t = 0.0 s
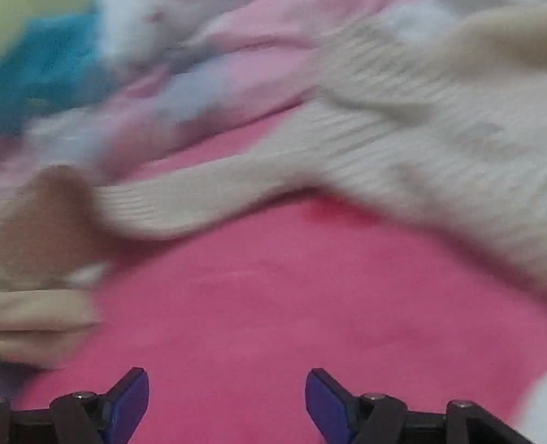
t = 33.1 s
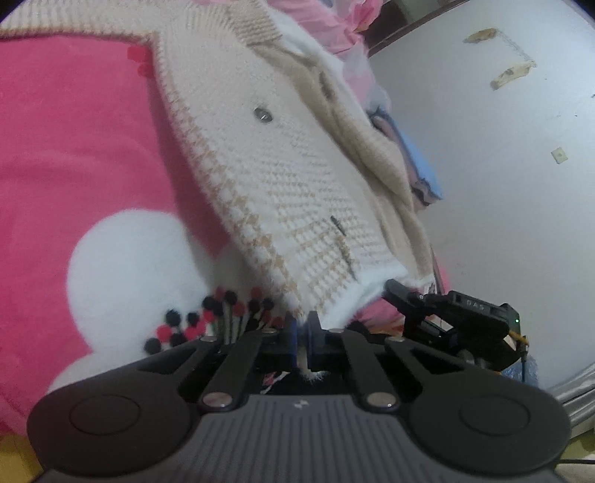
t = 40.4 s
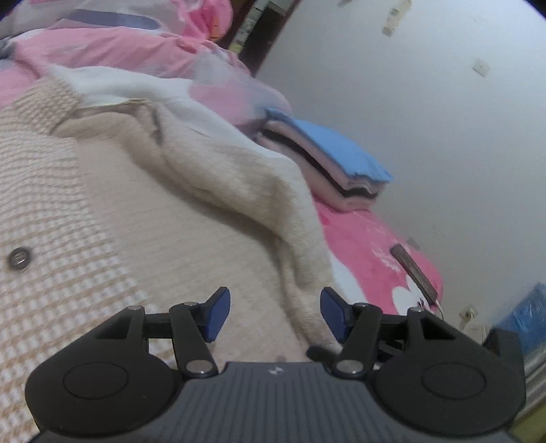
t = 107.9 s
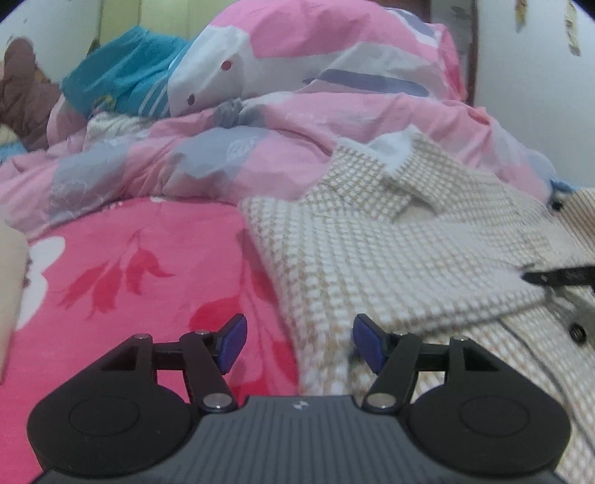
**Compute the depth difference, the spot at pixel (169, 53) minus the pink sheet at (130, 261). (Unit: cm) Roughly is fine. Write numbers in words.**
Sixteen centimetres.

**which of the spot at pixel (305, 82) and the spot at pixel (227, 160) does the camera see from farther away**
The spot at pixel (305, 82).

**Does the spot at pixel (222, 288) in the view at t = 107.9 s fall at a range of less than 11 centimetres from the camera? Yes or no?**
No.

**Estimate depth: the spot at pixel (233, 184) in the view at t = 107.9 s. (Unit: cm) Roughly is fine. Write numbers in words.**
Thirty-eight centimetres.

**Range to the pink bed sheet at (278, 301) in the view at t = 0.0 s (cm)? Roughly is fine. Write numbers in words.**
Twenty-eight centimetres.

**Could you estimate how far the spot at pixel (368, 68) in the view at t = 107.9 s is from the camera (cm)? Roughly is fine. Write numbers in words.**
Forty-four centimetres.

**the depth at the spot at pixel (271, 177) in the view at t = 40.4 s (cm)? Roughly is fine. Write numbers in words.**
Thirty-one centimetres.

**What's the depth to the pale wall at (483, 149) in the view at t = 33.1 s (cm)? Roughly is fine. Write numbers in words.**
One hundred thirty centimetres.

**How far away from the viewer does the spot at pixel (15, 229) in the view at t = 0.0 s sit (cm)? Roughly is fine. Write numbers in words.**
Thirty-six centimetres.

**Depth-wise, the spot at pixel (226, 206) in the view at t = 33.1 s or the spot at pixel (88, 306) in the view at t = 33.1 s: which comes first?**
The spot at pixel (88, 306) in the view at t = 33.1 s.

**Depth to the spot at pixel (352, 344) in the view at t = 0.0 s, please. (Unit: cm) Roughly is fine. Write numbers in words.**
Twenty-two centimetres.

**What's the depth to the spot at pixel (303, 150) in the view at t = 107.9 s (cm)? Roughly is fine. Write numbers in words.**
Forty-two centimetres.

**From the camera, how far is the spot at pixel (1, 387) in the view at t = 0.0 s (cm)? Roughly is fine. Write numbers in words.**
Twenty-seven centimetres.

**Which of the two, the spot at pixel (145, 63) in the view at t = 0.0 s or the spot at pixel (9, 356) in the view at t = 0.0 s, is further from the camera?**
The spot at pixel (145, 63) in the view at t = 0.0 s.

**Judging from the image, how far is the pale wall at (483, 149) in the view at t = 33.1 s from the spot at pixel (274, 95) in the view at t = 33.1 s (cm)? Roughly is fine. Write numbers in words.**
One hundred fifty-one centimetres.

